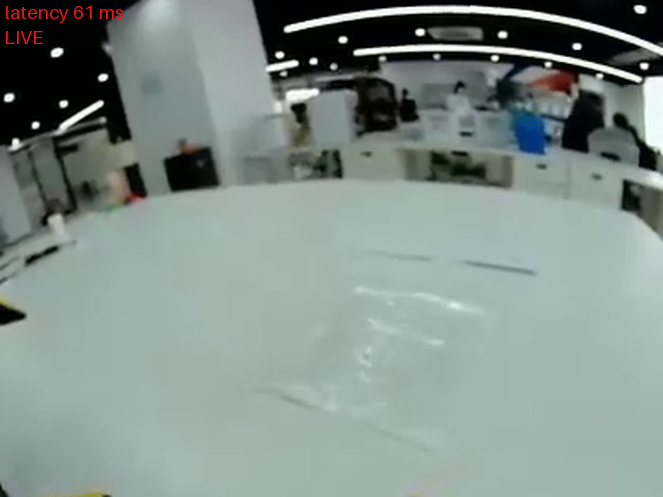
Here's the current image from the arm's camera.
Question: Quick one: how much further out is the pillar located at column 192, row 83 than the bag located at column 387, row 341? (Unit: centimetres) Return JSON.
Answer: {"answer_cm": 210.1}

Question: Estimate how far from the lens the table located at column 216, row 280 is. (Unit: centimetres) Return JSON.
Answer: {"answer_cm": 55.5}

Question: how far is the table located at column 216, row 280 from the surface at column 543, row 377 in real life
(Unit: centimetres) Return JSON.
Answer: {"answer_cm": 47.6}

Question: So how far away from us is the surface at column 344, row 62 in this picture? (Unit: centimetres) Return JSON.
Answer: {"answer_cm": 543.4}

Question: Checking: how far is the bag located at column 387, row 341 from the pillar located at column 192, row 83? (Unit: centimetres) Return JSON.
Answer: {"answer_cm": 274.3}

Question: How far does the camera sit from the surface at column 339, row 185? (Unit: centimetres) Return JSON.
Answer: {"answer_cm": 118.8}

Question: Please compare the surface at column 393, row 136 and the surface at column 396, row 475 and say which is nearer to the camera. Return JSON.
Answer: {"answer": "surface at column 396, row 475"}

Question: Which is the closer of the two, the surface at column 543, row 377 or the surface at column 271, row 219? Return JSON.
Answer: {"answer": "surface at column 543, row 377"}

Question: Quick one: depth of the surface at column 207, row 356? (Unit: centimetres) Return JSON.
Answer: {"answer_cm": 36.7}

